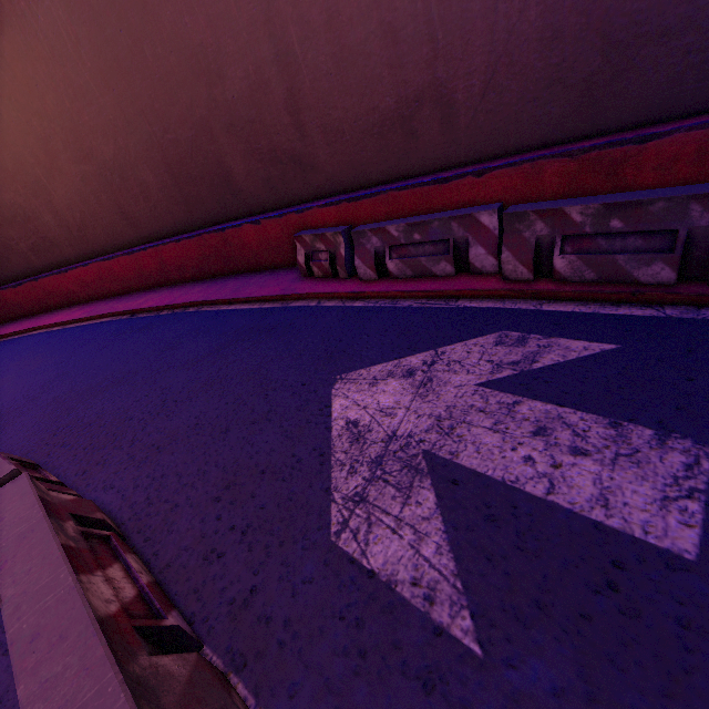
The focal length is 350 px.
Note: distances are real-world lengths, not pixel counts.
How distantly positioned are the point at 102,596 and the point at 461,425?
2.71 m

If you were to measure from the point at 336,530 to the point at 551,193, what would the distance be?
5414 mm

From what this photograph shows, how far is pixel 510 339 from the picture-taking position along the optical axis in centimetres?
399

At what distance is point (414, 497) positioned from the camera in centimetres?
266

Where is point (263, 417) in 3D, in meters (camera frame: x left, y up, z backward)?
(1.05, -0.72, -4.08)

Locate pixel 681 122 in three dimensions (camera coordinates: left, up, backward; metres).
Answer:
(-3.91, 2.77, -4.23)

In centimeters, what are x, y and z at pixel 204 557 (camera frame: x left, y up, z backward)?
(116, -157, -275)

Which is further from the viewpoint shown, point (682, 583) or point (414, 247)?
point (414, 247)

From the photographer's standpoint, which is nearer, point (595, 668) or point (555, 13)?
point (595, 668)

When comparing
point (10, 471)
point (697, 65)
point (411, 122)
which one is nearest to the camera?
point (10, 471)

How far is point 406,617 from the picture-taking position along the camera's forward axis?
80.2 inches

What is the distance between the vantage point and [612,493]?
2.29 m

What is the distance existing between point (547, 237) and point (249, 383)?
14.0ft

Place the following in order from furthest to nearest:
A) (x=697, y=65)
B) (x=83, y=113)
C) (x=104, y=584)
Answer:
(x=83, y=113), (x=697, y=65), (x=104, y=584)

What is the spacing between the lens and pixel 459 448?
2932 mm

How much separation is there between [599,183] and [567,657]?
17.7ft

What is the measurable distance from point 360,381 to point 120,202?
431 inches

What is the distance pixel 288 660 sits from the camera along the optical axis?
202 centimetres

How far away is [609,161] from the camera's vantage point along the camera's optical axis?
4613mm

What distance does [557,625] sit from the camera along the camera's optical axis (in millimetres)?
1821

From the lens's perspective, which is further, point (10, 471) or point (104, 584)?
point (10, 471)

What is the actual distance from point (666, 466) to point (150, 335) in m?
8.75

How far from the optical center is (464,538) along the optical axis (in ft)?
7.59
